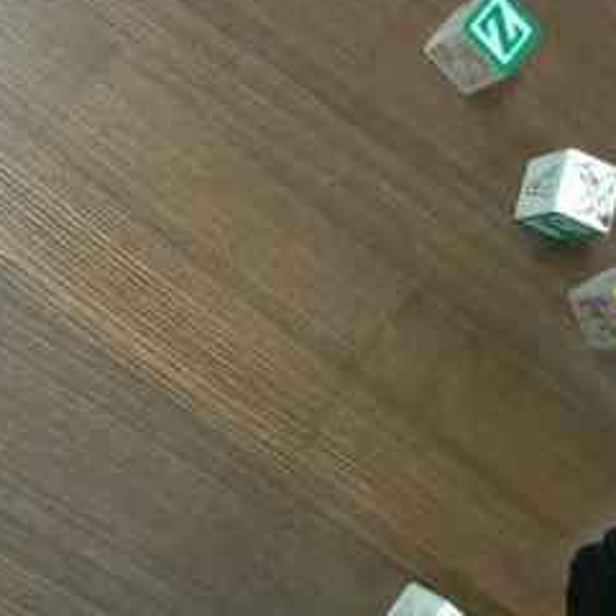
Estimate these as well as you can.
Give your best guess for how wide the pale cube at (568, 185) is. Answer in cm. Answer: Probably around 3.8 centimetres.
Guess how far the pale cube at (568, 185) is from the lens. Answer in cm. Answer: The camera is 35.8 centimetres from the pale cube at (568, 185).
